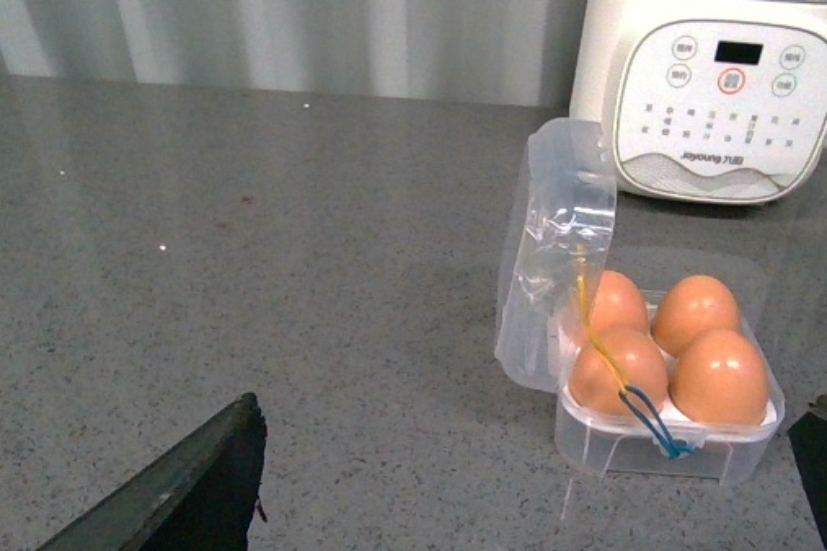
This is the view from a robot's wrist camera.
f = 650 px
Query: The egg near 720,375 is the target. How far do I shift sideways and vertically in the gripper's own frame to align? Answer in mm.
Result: right: 97 millimeters, down: 102 millimeters
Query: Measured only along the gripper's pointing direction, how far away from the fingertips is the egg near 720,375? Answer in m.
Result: 0.140 meters
